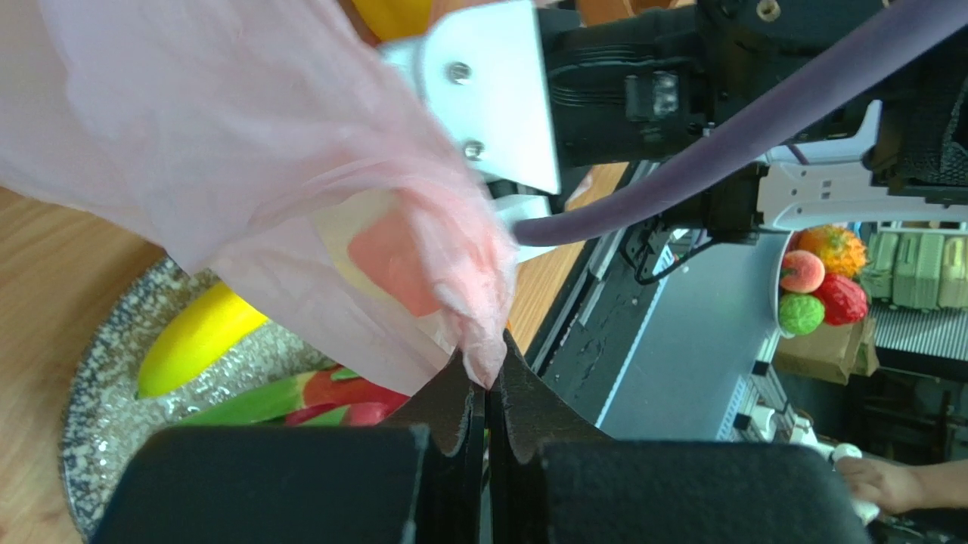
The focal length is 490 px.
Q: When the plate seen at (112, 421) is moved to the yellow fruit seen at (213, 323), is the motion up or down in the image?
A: up
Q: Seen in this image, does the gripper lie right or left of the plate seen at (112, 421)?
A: right
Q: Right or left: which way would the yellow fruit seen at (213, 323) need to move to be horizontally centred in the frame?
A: right
